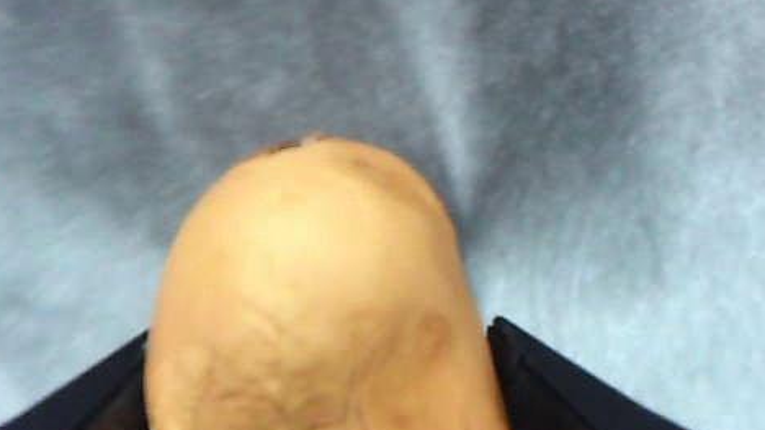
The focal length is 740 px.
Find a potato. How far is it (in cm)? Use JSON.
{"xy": [326, 409], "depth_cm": 9.4}
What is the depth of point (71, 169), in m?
0.15
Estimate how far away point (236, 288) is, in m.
0.10
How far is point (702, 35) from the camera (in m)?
0.14
